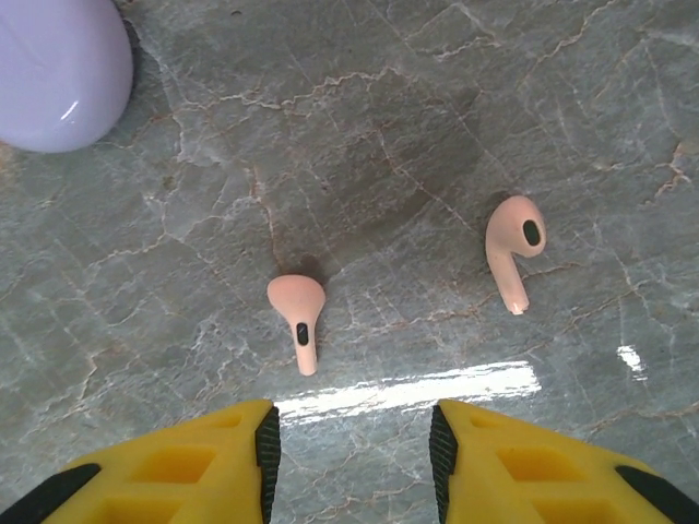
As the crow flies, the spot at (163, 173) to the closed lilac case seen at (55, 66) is 3.5 cm.
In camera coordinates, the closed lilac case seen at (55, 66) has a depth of 10.0 cm.
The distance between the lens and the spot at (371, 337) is 13.0 cm.
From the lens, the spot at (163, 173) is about 12.5 cm away.
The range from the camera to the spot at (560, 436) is 7.2 cm.
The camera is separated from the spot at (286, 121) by 11.6 cm.
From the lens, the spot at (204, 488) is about 5.8 cm away.
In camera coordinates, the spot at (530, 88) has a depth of 10.5 cm.
